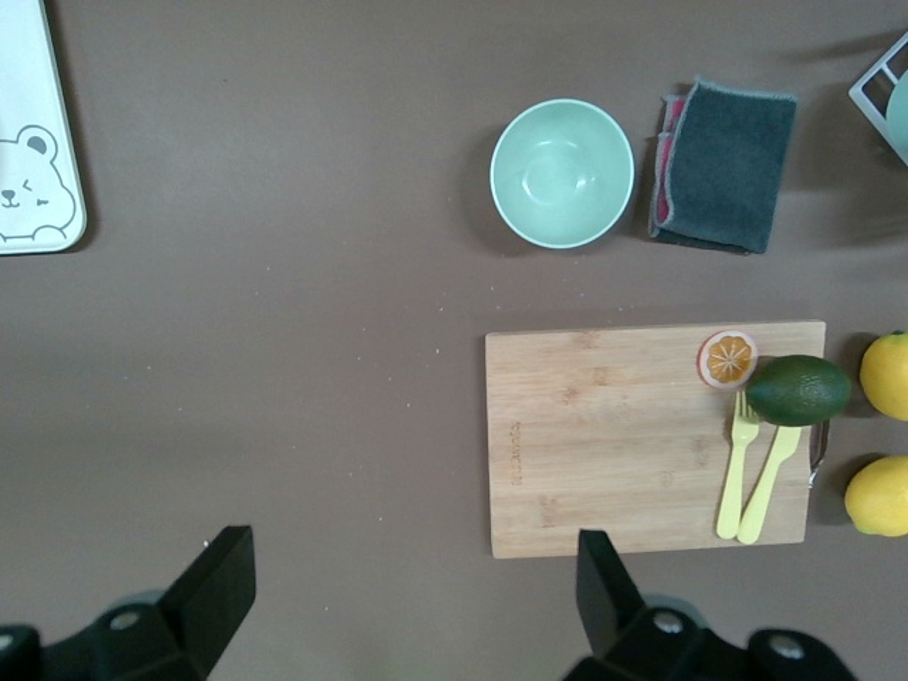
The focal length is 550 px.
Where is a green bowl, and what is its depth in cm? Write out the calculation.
Pixel: (562, 159)
Edge pixels: (561, 100), (561, 247)
Size in pixels = 247 - 100 = 147 px
Physical size ≈ 12.0 cm
Distance = focal length × physical size / size in pixels = 550 × 12.0 / 147 = 44.9 cm
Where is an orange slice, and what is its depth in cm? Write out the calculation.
Pixel: (727, 361)
Edge pixels: (698, 359), (755, 359)
Size in pixels = 755 - 698 = 57 px
Physical size ≈ 5.5 cm
Distance = focal length × physical size / size in pixels = 550 × 5.5 / 57 = 53.1 cm
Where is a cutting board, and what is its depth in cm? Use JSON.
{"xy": [610, 429], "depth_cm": 54.3}
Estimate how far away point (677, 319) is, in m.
0.536
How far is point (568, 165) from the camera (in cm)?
49.0
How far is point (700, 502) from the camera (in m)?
0.562
